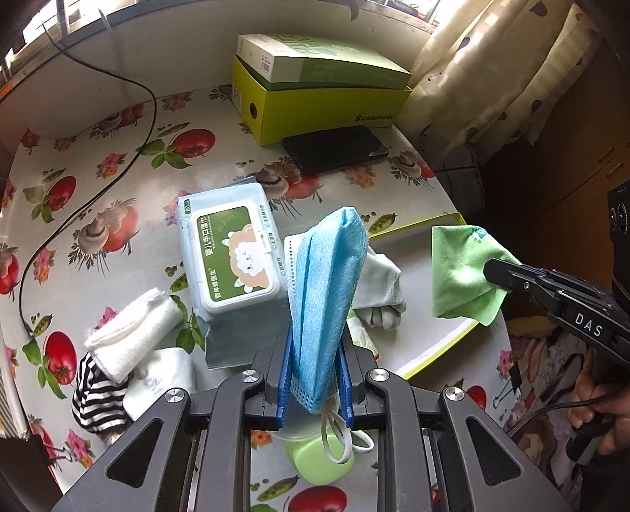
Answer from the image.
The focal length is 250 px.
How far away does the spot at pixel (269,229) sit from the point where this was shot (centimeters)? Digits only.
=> 21.7
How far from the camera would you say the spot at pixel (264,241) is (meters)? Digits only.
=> 0.206
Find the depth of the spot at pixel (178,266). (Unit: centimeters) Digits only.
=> 24.2
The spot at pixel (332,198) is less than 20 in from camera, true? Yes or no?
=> Yes
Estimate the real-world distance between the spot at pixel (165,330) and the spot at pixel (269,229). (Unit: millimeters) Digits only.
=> 140
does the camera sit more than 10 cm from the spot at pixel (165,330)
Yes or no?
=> Yes
